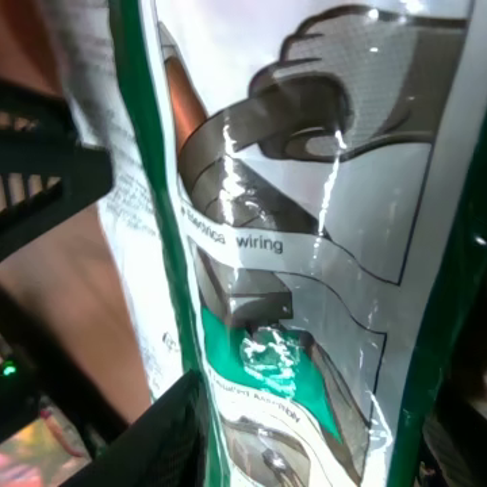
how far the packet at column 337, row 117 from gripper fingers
6.2 centimeters
